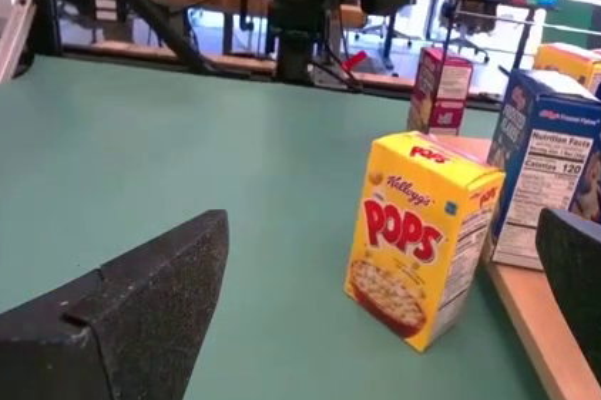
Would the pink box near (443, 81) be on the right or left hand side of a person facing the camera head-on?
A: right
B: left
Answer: B
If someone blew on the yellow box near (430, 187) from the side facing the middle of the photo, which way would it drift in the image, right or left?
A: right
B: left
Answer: A
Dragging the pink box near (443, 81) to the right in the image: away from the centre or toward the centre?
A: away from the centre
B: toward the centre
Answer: A
